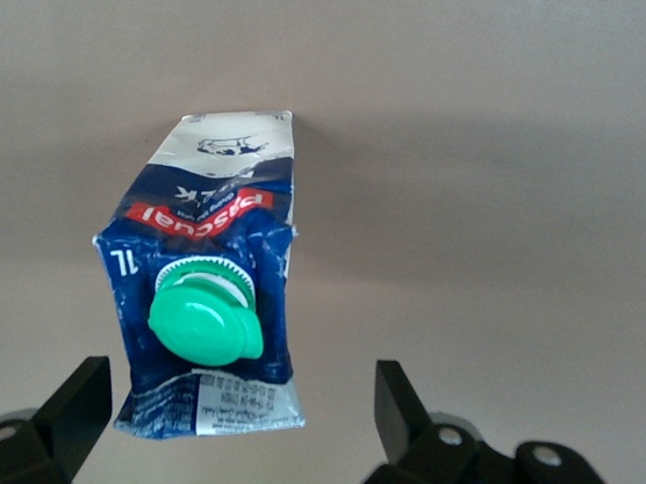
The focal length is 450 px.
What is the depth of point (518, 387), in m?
0.399
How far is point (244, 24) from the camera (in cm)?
28.1
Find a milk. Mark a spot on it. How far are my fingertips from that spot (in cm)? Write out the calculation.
Where the fingertips would meet: at (247, 370), depth: about 16.4 cm
Milk: at (207, 276), depth: about 12.9 cm
Ahead = object depth - fingertip depth = 12.9 - 16.4 = -3.5 cm
Right of the fingertips: about -0.9 cm
Down from the fingertips: about -4.0 cm
Distance = sqrt(ahead^2 + right^2 + down^2) = sqrt((-3.5)^2 + (-0.9)^2 + (-4.0)^2) = 5.4 cm
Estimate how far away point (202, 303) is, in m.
0.125
